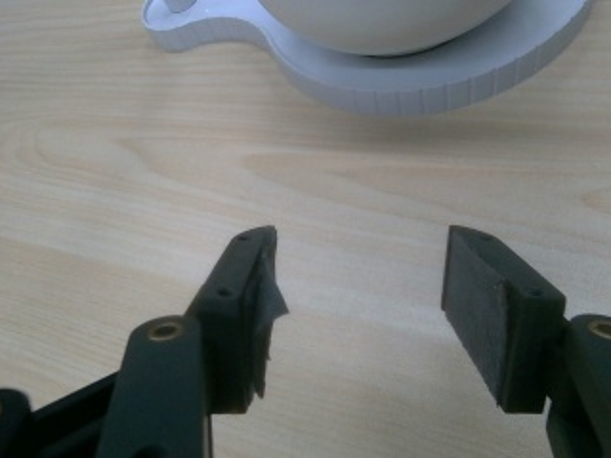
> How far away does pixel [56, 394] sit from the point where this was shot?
approx. 178 mm
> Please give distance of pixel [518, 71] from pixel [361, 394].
approx. 145 mm
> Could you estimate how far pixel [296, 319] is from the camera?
approx. 160 mm
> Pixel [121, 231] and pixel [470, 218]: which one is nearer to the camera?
pixel [470, 218]
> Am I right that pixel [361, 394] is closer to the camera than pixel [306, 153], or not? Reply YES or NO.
YES
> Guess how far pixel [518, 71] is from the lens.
approx. 170 mm
